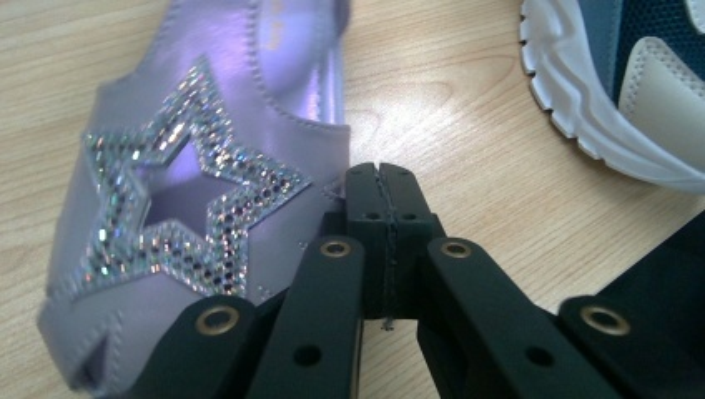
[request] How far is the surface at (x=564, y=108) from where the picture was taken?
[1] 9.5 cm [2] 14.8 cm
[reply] 2
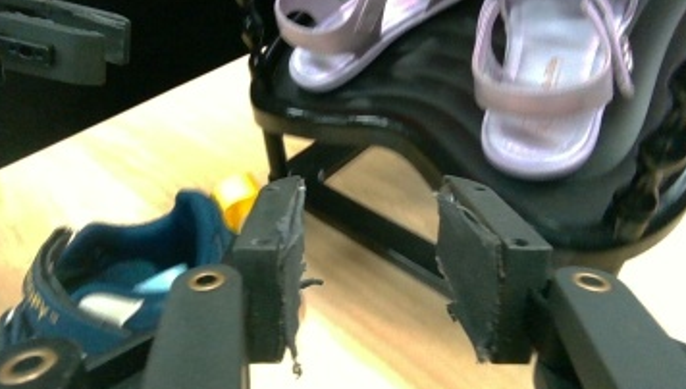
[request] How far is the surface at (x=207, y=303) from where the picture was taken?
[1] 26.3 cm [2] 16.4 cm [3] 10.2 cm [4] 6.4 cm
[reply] 4
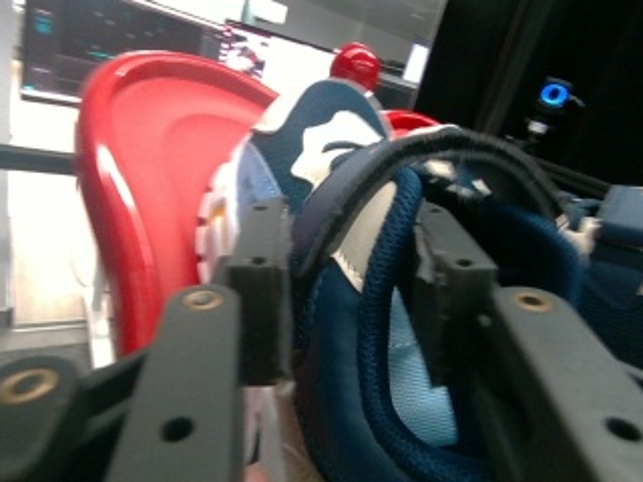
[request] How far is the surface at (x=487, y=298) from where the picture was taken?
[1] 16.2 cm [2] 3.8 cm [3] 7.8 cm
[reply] 3
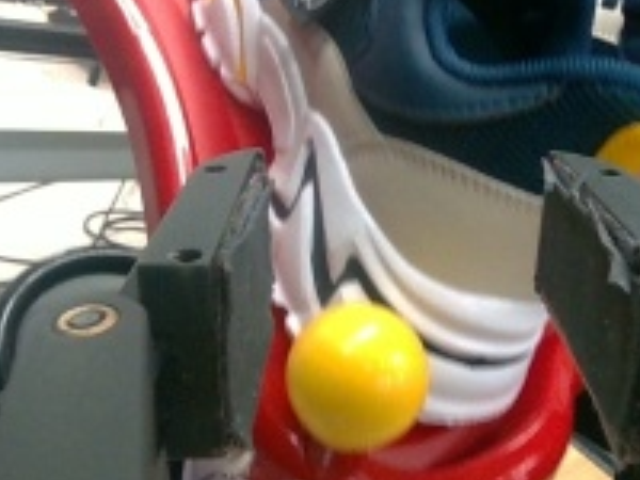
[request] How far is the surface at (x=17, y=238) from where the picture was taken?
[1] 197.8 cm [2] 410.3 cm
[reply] 1
